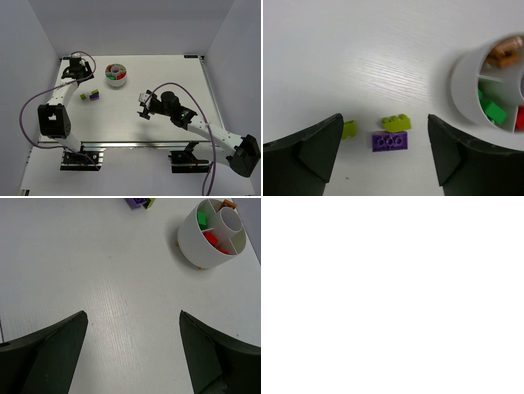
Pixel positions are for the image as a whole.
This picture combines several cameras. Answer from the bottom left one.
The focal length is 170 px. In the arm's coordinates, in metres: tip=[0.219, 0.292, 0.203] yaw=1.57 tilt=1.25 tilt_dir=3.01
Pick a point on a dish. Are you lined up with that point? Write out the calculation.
Dish: at (197, 246)
Spot straight below the gripper: (97, 336)
Gap right in the picture ≈ 0.186 m
Gap up in the picture ≈ 0.195 m
Picture right, in the arm's axes = (cos(yaw), sin(yaw)) = (cos(1.57), sin(1.57)) = (0.001, 1.000)
Picture up, in the arm's axes = (-sin(yaw), cos(yaw)) = (-1.000, 0.001)
Move = gap right × picture right + gap up × picture up = 0.186 × (0.001, 1.000) + 0.195 × (-1.000, 0.001) = (-0.195, 0.186) m
Target = tip + move = (0.219, 0.292) + (-0.195, 0.186) = (0.024, 0.478) m
Length of the move = √((-0.195)² + 0.186²) = 0.269 m
Lined up (within 0.02 m)? 0.269 ≥ 0.02, so no
